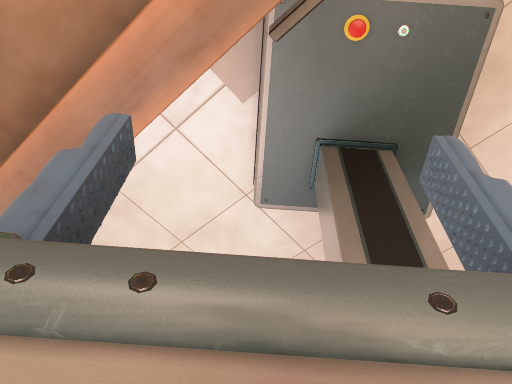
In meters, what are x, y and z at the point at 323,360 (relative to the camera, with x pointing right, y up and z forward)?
(0.010, -0.024, 0.062)

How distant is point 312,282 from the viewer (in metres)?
0.07

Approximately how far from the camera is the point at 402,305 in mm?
71

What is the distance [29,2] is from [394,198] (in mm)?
629

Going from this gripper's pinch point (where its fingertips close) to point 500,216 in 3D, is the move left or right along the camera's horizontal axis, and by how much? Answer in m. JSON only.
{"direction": "right", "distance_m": 0.057}

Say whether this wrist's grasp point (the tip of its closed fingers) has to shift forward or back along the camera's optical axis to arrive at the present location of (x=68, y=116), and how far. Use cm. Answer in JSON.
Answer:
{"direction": "forward", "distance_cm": 17.9}

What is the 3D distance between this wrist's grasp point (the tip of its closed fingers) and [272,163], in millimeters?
823

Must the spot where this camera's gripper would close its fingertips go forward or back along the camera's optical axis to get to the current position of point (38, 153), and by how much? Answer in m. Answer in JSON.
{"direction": "forward", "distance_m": 0.199}

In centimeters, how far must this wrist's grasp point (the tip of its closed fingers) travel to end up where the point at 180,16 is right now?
18.1

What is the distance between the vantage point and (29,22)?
1.277ft

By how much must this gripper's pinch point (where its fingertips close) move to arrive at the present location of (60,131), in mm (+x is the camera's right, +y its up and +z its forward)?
(-169, 33, 187)

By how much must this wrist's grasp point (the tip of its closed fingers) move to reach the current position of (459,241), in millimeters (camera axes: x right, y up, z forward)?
(53, -32, -33)

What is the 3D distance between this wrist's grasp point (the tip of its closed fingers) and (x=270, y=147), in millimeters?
803

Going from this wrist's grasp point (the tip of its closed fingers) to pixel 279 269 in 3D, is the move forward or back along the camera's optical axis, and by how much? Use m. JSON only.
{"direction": "back", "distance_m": 0.087}

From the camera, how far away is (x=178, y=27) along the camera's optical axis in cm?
30.1

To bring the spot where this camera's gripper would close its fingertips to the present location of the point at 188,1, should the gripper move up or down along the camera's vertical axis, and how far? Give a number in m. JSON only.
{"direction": "up", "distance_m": 0.113}

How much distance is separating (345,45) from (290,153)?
0.26 m

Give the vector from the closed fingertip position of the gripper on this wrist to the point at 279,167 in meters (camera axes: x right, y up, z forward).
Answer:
(0.046, 0.040, 0.826)

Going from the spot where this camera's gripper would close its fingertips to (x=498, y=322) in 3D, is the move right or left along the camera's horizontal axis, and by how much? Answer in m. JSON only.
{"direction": "right", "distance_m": 0.030}

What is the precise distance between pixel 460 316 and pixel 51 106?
45.0cm
